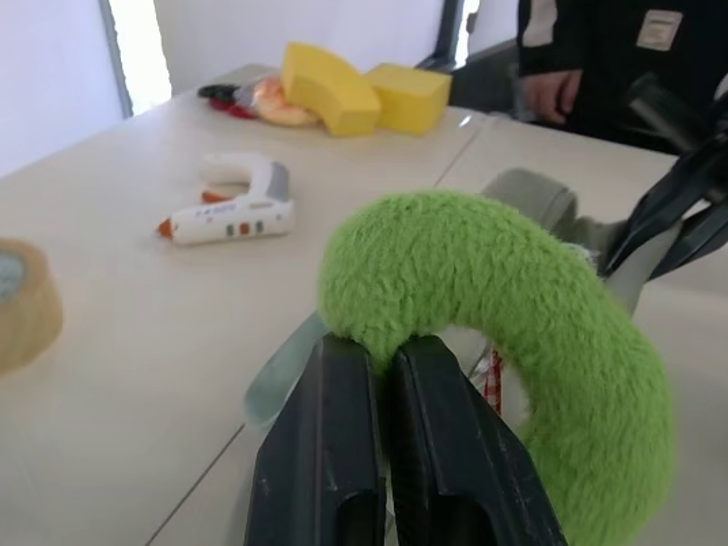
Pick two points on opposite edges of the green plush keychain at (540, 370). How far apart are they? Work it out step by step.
Physical size ≈ 6.9 cm
Endpoints: (365, 207), (666, 488)
Size in the image = √((666 - 365)² + (488 - 207)²) = 412 px
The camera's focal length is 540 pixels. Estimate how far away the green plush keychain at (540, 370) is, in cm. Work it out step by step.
Depth = focal length · physical size / size in the image = 540 · 6.9 / 412 = 9.0 cm
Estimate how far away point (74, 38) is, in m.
0.838
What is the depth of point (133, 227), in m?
0.475
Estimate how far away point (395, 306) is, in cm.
8.5
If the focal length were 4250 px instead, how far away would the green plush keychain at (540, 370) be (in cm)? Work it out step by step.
Depth = focal length · physical size / size in the image = 4250 · 6.9 / 412 = 71.2 cm
